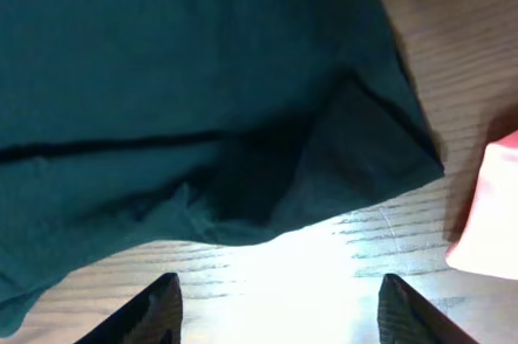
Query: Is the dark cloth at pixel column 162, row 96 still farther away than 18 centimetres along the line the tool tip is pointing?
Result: no
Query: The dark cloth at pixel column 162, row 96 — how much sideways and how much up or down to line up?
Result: left by 5.9 centimetres / up by 2.3 centimetres
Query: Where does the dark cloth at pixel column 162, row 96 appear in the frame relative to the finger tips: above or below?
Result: above
